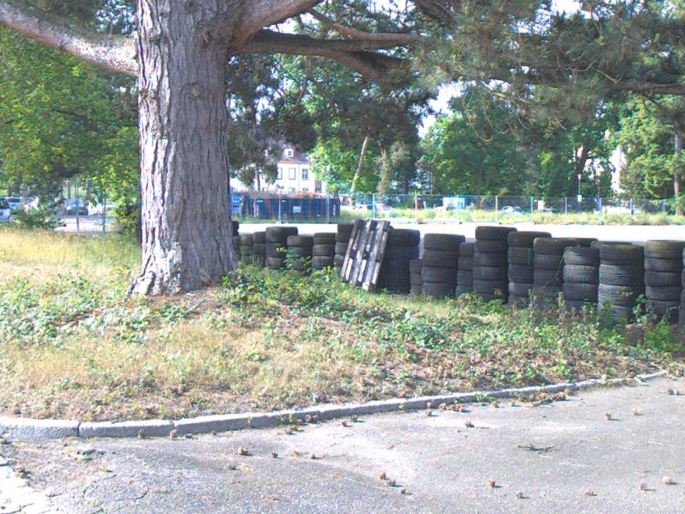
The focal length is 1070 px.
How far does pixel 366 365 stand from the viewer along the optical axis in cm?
859

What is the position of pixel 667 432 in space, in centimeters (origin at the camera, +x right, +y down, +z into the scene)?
(218, 112, 726)

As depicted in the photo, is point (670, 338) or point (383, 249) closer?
point (670, 338)

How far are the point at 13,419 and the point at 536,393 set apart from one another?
396 cm

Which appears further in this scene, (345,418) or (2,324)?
(2,324)

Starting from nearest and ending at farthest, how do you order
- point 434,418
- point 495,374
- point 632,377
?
point 434,418
point 495,374
point 632,377

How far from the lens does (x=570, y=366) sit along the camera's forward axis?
913 centimetres

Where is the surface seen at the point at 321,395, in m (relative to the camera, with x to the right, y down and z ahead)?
(-0.16, 0.97, 7.88)

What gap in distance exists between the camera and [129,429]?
6.99 meters

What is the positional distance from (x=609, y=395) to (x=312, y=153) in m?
10.7

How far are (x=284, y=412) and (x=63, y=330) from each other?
3.21 meters

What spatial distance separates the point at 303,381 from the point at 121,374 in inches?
53.0

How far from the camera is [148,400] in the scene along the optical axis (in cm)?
745

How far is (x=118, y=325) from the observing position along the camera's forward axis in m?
9.92

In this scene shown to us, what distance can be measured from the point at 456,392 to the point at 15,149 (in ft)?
60.1

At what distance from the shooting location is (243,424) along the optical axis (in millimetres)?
7247

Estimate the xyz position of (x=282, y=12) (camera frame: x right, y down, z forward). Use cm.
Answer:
(-61, -237, 1085)

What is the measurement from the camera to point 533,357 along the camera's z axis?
364 inches

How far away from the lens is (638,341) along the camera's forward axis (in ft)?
36.7

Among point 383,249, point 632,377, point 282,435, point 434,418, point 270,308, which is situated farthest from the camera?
point 383,249

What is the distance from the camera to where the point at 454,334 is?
10.4 meters

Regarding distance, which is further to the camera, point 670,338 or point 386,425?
point 670,338

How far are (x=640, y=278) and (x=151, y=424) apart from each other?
26.6ft
